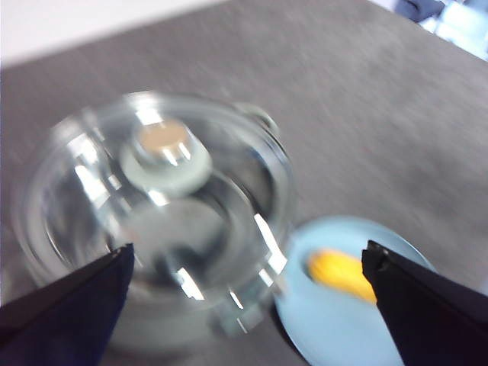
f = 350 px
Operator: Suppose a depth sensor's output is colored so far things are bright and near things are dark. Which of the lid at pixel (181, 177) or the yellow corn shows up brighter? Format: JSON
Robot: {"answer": "the lid"}
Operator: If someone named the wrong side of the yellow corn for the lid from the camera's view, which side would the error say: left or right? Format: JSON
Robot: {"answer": "right"}
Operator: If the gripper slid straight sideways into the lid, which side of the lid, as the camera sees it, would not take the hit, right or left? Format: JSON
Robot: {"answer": "left"}
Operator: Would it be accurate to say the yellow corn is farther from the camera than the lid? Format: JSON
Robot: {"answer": "no"}
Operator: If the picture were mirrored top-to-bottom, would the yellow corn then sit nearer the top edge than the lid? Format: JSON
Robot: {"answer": "yes"}
